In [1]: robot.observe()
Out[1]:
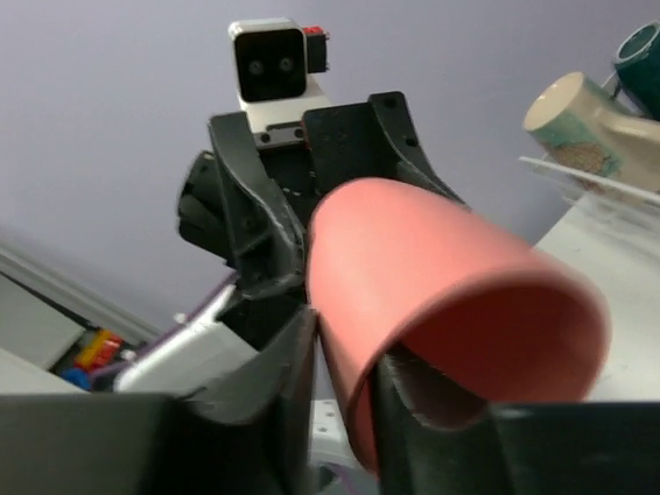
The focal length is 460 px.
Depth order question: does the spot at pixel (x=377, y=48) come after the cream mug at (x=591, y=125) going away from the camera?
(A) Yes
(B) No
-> A
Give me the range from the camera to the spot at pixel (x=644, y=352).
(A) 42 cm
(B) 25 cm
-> A
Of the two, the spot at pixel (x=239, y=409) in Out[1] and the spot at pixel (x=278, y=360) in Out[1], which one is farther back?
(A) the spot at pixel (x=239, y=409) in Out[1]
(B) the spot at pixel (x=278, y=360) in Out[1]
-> B
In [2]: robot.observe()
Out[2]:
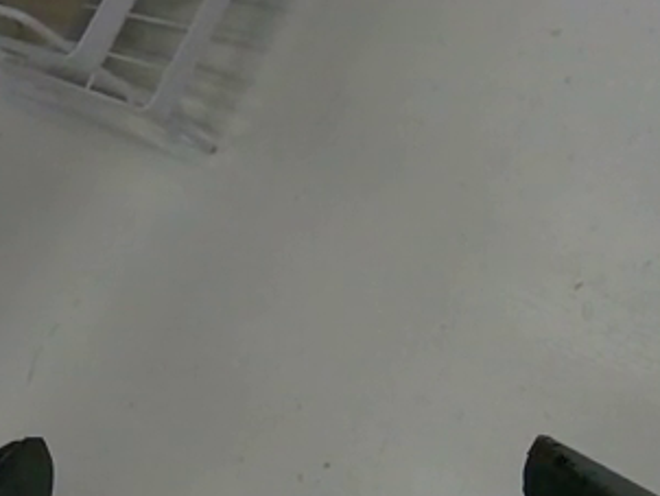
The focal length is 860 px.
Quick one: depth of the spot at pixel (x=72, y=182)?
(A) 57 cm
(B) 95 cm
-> A
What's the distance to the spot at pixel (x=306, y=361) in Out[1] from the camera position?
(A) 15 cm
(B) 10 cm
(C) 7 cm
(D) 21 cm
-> B
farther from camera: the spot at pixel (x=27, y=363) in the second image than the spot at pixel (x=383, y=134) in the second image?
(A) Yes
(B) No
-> A
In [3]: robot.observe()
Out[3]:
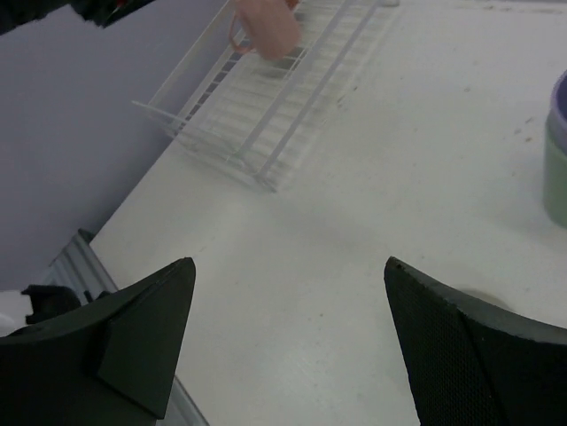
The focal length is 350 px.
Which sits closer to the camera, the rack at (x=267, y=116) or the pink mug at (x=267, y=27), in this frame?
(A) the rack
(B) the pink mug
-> A
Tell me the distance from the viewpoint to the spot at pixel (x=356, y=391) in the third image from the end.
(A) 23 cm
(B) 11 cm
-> B
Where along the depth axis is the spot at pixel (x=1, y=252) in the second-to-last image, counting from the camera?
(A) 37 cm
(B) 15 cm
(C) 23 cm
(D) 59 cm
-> D
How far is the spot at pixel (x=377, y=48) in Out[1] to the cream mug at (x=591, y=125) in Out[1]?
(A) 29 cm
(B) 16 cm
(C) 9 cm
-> A
